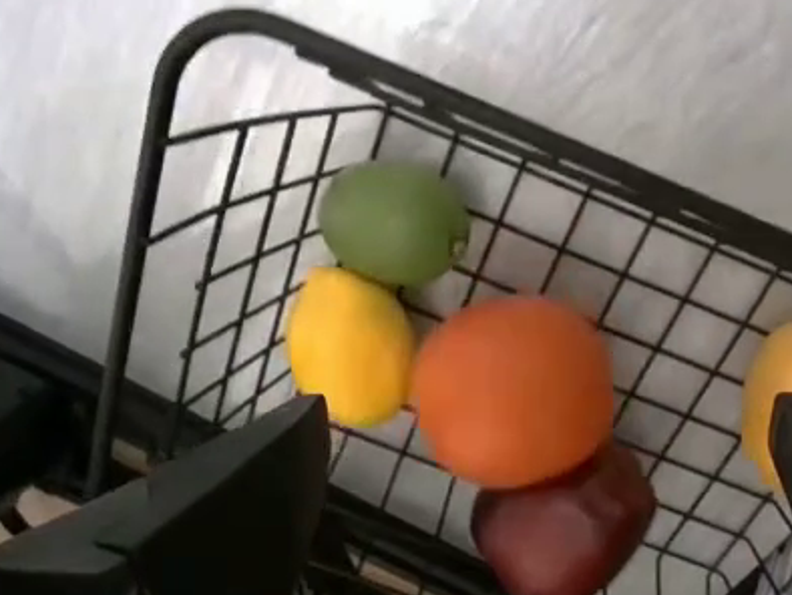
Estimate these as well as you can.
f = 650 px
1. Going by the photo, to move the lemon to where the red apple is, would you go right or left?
right
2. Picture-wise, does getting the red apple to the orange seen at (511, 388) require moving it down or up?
up
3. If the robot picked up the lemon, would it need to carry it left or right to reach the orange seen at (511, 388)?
right
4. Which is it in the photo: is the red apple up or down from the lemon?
down
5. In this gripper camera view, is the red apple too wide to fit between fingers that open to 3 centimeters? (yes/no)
Yes
